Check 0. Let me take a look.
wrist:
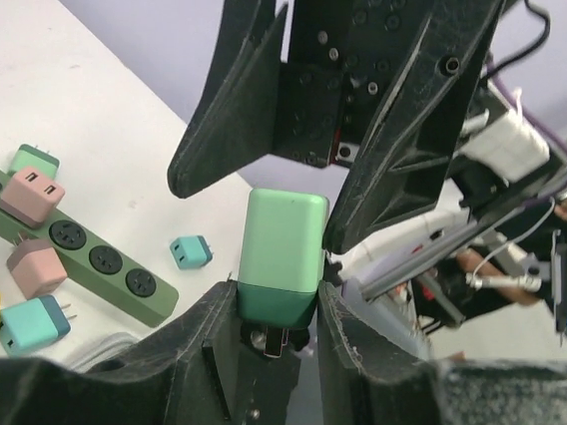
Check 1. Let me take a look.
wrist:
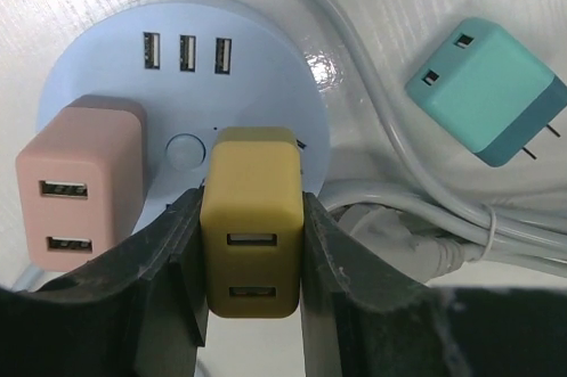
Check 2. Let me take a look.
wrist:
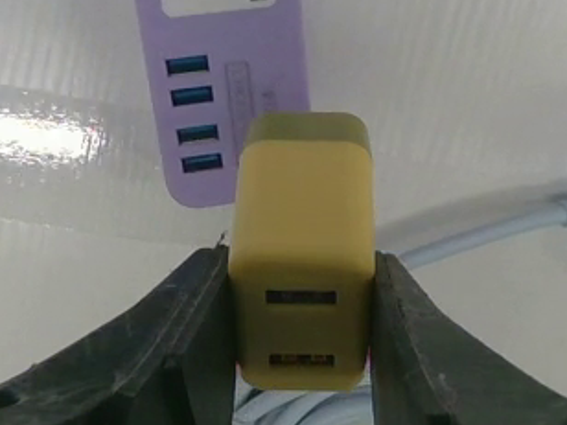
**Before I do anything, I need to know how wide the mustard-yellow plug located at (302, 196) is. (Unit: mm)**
Looks like 24 millimeters.

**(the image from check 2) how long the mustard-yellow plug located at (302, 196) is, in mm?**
Maybe 55 millimeters.

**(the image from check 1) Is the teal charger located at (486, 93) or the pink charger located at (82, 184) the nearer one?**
The pink charger sits closer.

